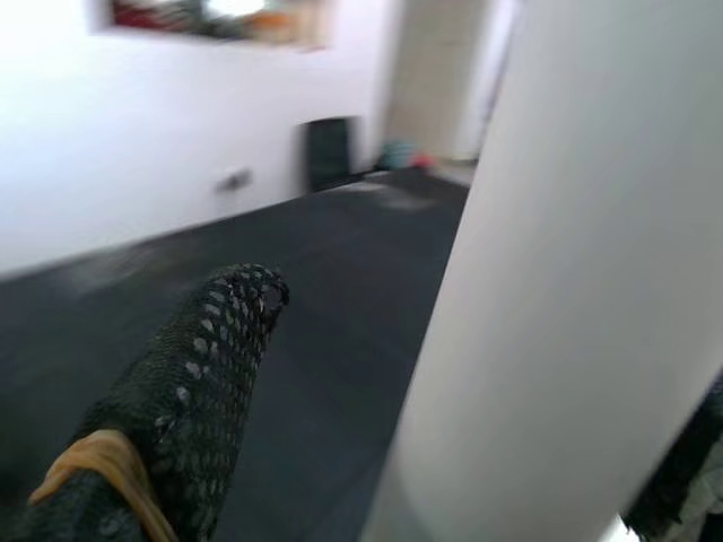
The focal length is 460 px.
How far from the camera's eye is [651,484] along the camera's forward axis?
66 mm

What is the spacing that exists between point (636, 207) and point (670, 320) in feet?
0.044

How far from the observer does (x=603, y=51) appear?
46 mm

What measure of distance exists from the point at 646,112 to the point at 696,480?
50mm

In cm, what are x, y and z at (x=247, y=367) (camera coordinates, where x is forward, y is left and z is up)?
(7.8, 2.0, -1.8)

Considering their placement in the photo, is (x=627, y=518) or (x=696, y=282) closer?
(x=696, y=282)

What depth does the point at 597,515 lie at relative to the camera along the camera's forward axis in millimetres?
64

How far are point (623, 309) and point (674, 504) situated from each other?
0.036 metres

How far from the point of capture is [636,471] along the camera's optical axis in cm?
6.2

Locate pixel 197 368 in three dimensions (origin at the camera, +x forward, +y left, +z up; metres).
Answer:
(0.064, 0.024, -0.015)

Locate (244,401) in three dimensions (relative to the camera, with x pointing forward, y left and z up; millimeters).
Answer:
(75, 20, -23)

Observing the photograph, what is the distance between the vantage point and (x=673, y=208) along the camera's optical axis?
1.89 inches

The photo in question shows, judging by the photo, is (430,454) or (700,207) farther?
(430,454)

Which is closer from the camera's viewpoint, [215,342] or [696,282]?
[696,282]

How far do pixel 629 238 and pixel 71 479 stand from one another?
0.072 m

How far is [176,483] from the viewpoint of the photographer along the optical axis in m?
0.059

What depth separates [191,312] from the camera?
0.073 meters

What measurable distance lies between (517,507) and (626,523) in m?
0.025

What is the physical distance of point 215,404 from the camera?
6.5 centimetres

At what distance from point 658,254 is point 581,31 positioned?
0.025 metres

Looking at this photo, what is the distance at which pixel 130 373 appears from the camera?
0.210 feet
